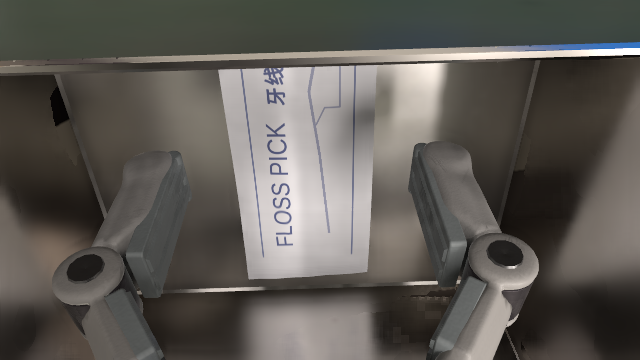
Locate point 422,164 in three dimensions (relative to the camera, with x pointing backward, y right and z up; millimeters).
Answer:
(-113, 25, 4)

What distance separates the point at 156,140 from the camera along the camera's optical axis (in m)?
0.157

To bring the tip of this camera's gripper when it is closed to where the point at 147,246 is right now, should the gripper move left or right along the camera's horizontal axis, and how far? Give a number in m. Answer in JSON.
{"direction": "left", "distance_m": 0.030}

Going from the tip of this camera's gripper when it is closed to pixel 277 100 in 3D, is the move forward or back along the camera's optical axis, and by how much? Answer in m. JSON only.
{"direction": "forward", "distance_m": 0.027}

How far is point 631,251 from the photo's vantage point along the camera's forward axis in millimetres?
105

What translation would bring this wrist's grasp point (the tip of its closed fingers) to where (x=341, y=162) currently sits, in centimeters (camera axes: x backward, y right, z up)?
(-4.1, 1.3, 0.6)

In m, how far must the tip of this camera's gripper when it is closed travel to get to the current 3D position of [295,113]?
0.037

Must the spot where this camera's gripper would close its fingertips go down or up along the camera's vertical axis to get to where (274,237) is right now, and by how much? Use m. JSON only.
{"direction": "down", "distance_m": 0.022}

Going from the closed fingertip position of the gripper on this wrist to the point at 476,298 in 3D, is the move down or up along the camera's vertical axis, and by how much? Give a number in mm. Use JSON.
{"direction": "down", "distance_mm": 21}

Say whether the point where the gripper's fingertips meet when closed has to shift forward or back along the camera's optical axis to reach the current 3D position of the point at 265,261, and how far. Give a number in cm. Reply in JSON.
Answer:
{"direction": "forward", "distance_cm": 6.5}

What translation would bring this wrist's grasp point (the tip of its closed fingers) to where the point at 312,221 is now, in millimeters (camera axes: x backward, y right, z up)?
(-54, 3, -15)

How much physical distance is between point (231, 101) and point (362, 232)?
0.228 feet

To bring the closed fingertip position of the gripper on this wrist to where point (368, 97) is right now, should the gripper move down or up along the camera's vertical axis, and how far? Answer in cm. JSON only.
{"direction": "up", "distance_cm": 2.6}

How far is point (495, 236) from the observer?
0.094 meters

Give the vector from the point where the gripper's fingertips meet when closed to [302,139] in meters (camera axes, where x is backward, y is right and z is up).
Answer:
(-0.035, 0.000, 0.013)

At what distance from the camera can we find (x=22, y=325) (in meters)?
0.124

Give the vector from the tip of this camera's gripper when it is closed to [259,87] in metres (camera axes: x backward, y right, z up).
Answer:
(-0.025, -0.013, 0.029)

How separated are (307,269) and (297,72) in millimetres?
82

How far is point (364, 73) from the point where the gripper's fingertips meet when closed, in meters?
0.046

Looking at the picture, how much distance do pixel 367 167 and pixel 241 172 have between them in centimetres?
4.4
